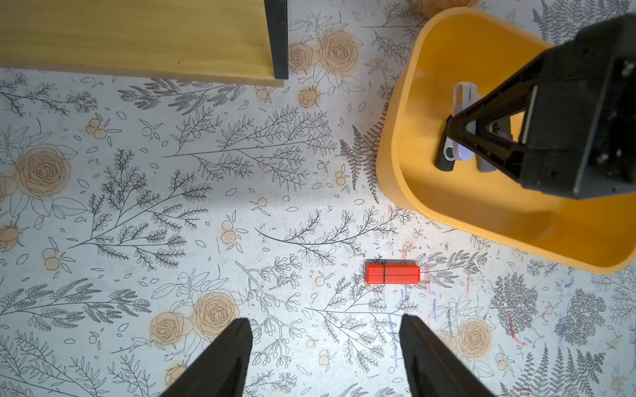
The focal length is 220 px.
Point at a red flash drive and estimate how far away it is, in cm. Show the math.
Position in the image: (381, 273)
Edges: (366, 273), (420, 273)
Span in pixels = 420 − 366 = 54 px
True span ≈ 5.5 cm
Distance = focal length × true span / span in pixels = 220 × 5.5 / 54 = 22.4 cm
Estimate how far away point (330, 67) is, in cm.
22.6
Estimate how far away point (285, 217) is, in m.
0.213
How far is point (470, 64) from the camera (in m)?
0.221
